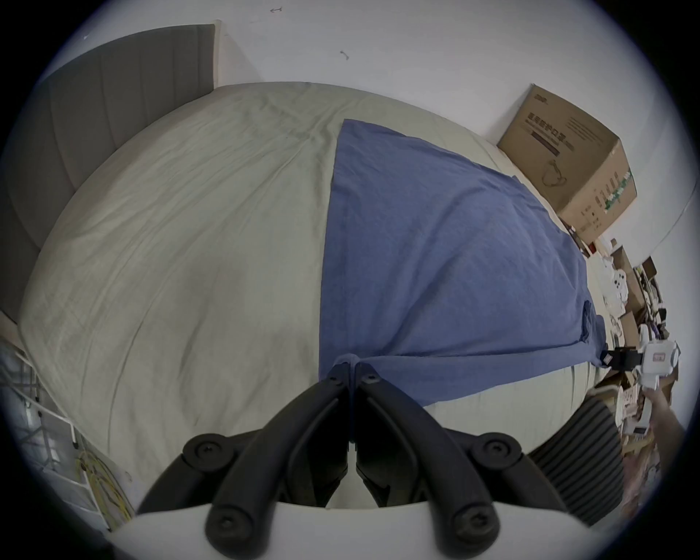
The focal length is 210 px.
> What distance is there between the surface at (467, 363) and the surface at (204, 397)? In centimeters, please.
19.3
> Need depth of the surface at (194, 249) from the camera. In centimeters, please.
14.2
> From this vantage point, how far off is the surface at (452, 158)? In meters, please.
0.345
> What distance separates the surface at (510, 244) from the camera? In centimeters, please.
24.8
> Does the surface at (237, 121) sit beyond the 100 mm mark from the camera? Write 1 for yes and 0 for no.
1
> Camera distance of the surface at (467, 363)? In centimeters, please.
14.3
